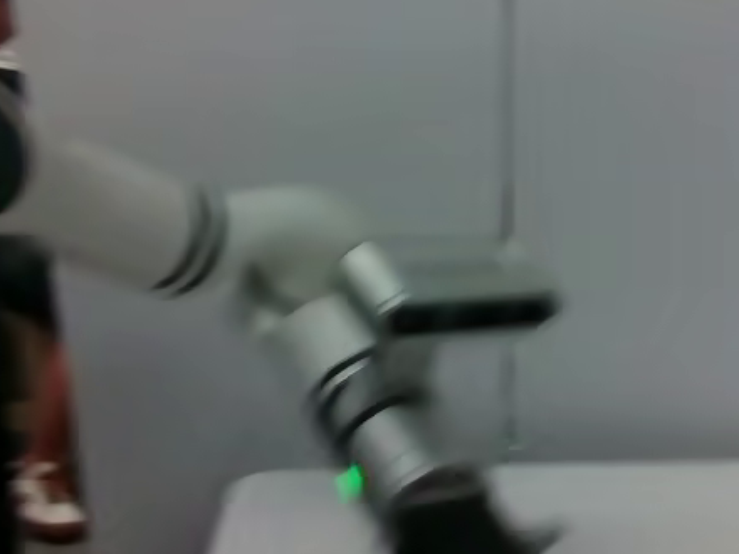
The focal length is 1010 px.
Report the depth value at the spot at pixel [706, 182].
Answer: 0.770 m
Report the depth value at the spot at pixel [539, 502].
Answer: 0.724 m
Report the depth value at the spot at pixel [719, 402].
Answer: 0.827 m
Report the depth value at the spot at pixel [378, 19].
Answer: 0.753 m
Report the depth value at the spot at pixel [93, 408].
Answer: 0.876 m
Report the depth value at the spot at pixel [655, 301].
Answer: 0.804 m
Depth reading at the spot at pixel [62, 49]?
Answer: 0.780 m
